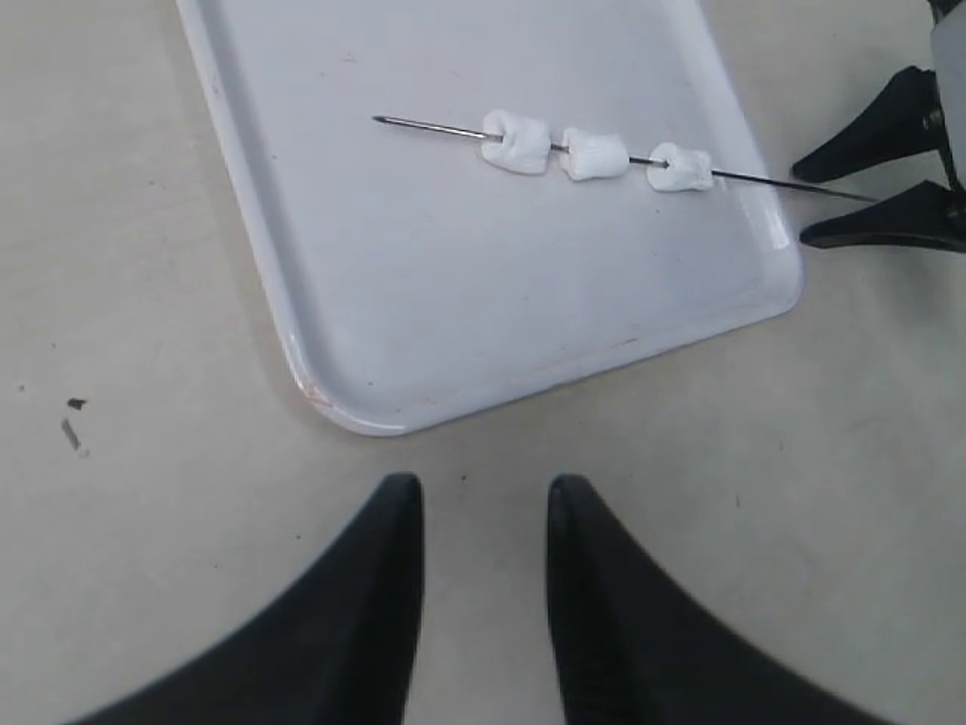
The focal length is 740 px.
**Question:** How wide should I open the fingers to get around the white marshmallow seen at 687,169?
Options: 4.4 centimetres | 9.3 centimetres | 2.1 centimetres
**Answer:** 2.1 centimetres

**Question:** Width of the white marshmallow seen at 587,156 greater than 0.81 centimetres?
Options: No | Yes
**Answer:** Yes

